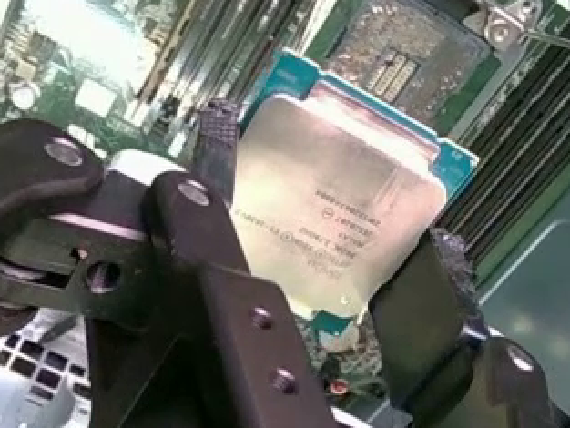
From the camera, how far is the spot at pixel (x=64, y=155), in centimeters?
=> 10.3 centimeters.
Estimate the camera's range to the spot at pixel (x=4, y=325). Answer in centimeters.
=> 9.8 centimeters.
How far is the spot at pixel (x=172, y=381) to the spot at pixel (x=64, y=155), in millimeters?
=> 37 millimeters.
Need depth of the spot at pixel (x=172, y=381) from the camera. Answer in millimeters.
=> 87 millimeters.
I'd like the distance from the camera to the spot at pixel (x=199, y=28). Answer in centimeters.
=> 27.4 centimeters.
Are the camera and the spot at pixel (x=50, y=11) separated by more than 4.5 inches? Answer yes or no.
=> Yes.
